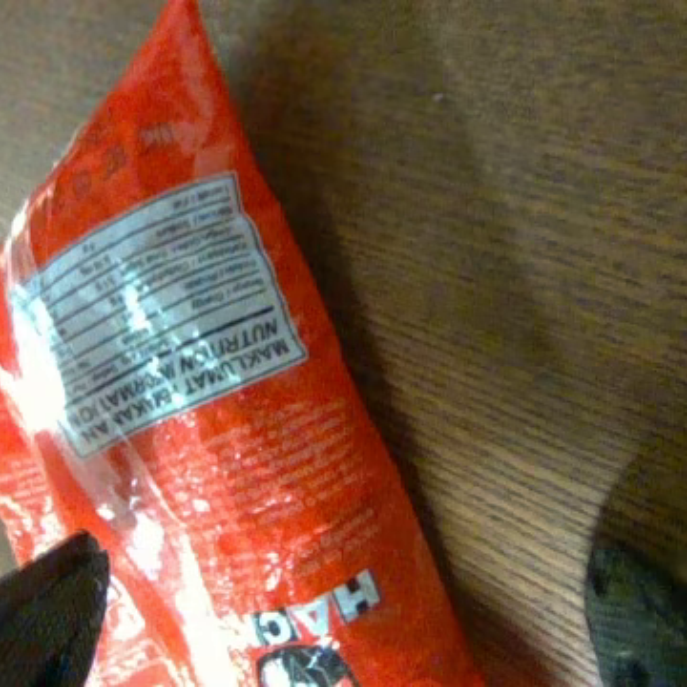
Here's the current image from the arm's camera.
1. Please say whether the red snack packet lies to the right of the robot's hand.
nope
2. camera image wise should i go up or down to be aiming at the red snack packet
up
